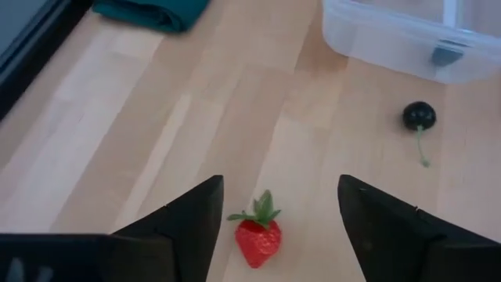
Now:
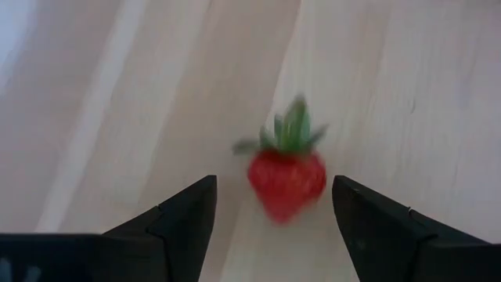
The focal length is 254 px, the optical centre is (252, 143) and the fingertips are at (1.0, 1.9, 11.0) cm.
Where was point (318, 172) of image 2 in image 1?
[274, 236]
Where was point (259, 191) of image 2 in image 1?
[241, 247]
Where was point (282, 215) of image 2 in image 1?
[255, 262]
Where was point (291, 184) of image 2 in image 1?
[259, 242]
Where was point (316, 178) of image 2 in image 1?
[273, 240]
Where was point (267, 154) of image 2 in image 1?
[247, 223]
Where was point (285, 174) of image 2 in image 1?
[257, 236]
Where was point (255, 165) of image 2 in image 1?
[239, 230]
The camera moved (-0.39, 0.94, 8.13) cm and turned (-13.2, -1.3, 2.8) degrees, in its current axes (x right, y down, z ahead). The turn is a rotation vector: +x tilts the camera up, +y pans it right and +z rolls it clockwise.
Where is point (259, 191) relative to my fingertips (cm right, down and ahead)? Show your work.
In image 1: (241, 247)
Lens distortion: small
Corrected for the turn = (241, 247) rotated by (13.2, 1.3, -2.8) degrees = (251, 184)
Parallax in x = 251 - 259 = -8 px, too small to triangulate
Depth by eye: about 11.1 cm
Right of the camera = (x - centre x) * depth / focal length = (259 - 252) * 11.1 / 254 = 0.3 cm
Down from the camera = (y - centre y) * depth / focal length = (191 - 143) * 11.1 / 254 = 2.1 cm
Offset = (right, down, depth) - fingertips = (0.3, 2.1, 11.1) - (1.0, 1.9, 11.0) = (-0.7, 0.2, 0.1) cm
Between the fingers? yes
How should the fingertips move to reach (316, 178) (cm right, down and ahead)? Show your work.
In image 1: (273, 240)
Lens distortion: small
Corrected for the turn = (273, 240) rotated by (13.2, 1.3, -2.8) degrees = (281, 176)
Parallax in x = 281 - 316 = -35 px
Pixels from centre = 281 - 252 = 29 px
Depth = (focal length * move right - pixels from centre * move ahead) / parallax = (254 * (-0.39) - 29 * 8.13) / (-35) = (-99.06 - 235.77) / (-35) = -334.83 / (-35) = 9.6 cm
Right of the camera = (x - centre x) * depth / focal length = (316 - 252) * 9.6 / 254 = 2.4 cm
Down from the camera = (y - centre y) * depth / focal length = (178 - 143) * 9.6 / 254 = 1.3 cm
Offset = (right, down, depth) - fingertips = (2.4, 1.3, 9.6) - (1.0, 1.9, 11.0) = (1.4, -0.6, -1.4) cm
Between the fingers? maybe
